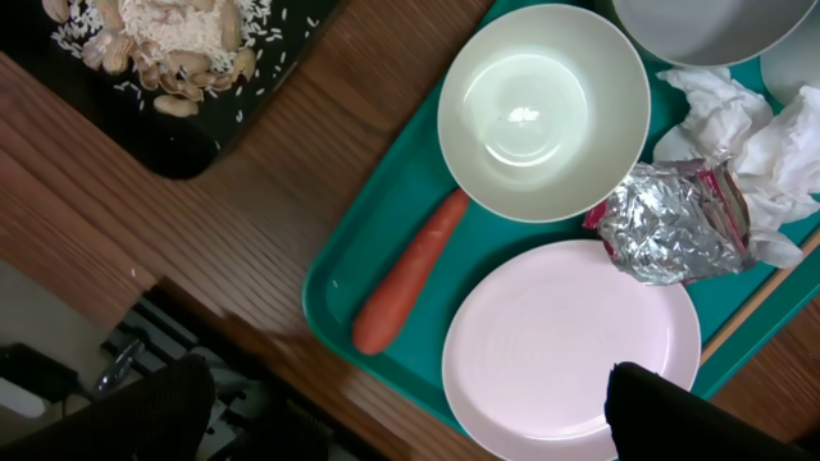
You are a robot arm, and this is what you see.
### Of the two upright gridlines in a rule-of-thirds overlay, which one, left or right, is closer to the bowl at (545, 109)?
right

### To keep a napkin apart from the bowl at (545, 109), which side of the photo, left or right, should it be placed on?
left

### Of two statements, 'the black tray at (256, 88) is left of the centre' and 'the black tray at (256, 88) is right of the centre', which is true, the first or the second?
the first

